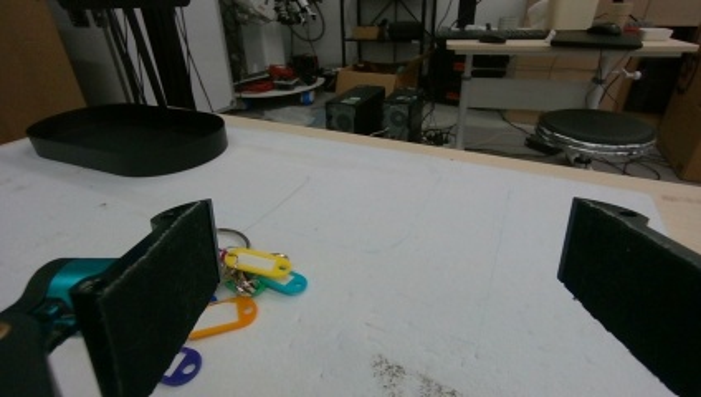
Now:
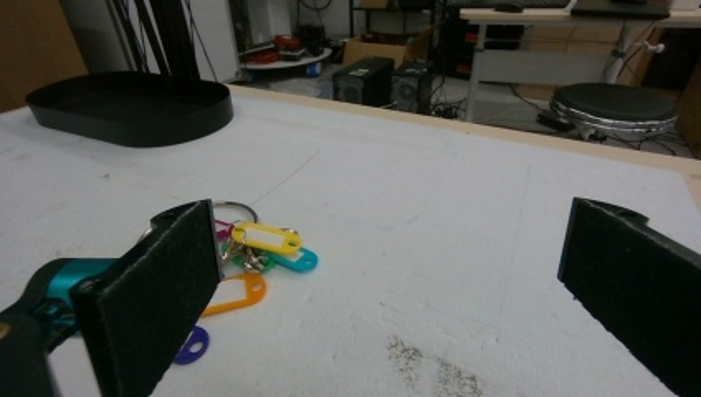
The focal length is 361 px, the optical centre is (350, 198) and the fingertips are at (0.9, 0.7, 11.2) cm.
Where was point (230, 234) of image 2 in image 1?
[224, 259]
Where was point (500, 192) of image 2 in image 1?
[481, 216]
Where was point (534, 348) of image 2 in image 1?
[511, 363]
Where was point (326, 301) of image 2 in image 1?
[315, 322]
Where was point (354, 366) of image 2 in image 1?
[340, 384]
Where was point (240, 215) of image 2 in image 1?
[233, 241]
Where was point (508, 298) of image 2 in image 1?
[487, 316]
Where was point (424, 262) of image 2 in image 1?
[408, 283]
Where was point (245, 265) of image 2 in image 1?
[237, 288]
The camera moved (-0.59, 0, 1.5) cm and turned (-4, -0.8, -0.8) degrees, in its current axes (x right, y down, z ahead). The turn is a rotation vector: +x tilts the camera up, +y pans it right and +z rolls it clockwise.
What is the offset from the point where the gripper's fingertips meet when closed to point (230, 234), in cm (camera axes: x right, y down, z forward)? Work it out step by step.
Same point in image 1: (224, 259)
Lens distortion: small
With the camera's turn undone = (224, 259) rotated by (4, 0.8, 0.8) degrees = (230, 231)
Shift in y = 231 - 234 = -3 px, too small to triangulate
Depth by eye ~ 25.9 cm
Right of the camera = (x - centre x) * depth / focal length = (230 - 350) * 25.9 / 361 = -8.6 cm
Down from the camera = (y - centre y) * depth / focal length = (234 - 198) * 25.9 / 361 = 2.6 cm
From the fingertips = (right, down, depth) - fingertips = (-8.6, 2.6, 25.9) - (0.9, 0.7, 11.2) = (-9.5, 1.9, 14.7) cm
Is that point where the fingertips would close? no
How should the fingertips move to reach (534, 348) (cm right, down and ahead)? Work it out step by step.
Same point in image 1: (511, 363)
Lens distortion: small
With the camera's turn undone = (511, 363) rotated by (4, 0.8, 0.8) degrees = (510, 337)
Shift in x = 510 - 534 = -24 px
Pixels from centre = 510 - 350 = 160 px
Depth = (focal length * move right - pixels from centre * move ahead) / shift = (361 * (-0.59) - 160 * 1.5) / (-24) = (-212.99 - 240) / (-24) = -452.99 / (-24) = 18.9 cm
Right of the camera ~ 9.8 cm
Down from the camera ~ 7.9 cm
From the fingertips = (right, down, depth) - fingertips = (9.8, 7.9, 18.9) - (0.9, 0.7, 11.2) = (8.9, 7.2, 7.7) cm
Is that point where the fingertips would close? no
